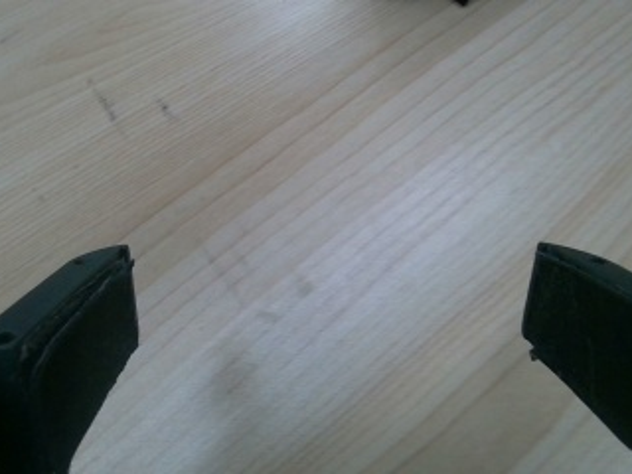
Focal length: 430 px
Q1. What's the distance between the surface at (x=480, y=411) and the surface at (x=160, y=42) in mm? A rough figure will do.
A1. 203 mm.

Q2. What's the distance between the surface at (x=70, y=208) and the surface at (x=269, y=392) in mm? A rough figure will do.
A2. 108 mm.

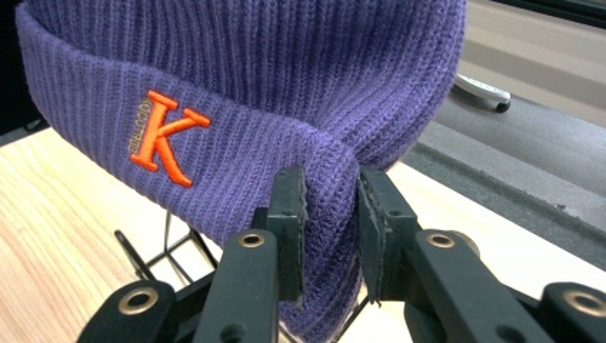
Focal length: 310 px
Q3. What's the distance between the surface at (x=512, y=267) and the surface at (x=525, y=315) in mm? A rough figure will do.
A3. 369 mm.

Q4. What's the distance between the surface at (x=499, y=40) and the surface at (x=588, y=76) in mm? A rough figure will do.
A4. 278 mm.

